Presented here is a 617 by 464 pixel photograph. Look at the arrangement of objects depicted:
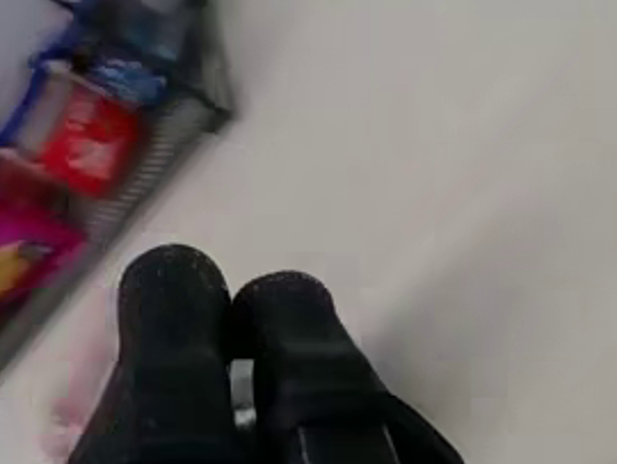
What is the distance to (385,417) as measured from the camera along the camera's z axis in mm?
73

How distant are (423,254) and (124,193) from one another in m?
0.272

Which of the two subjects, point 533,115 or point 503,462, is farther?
point 533,115

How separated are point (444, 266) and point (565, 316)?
1.96 inches

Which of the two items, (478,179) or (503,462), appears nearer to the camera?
(503,462)

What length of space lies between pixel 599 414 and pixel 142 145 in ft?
1.176

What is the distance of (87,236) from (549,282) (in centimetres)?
34.6

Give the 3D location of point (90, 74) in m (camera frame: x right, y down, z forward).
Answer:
(-0.124, -0.091, 0.509)

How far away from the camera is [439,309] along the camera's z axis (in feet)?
0.895

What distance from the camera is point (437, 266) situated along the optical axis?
28.4 cm

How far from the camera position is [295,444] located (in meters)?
0.069

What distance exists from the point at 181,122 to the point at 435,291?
0.269m

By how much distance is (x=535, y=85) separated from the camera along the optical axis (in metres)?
0.293

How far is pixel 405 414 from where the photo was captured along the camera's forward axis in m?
0.074

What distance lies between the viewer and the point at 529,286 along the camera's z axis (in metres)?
0.253

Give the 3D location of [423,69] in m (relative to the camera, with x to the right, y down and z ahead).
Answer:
(0.041, -0.059, 0.348)

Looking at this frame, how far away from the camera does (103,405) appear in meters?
0.076

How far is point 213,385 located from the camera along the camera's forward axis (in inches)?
2.84

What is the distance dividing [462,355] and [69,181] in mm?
324

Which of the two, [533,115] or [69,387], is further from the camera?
[533,115]

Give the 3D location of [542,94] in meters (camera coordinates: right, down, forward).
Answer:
(0.068, -0.041, 0.288)
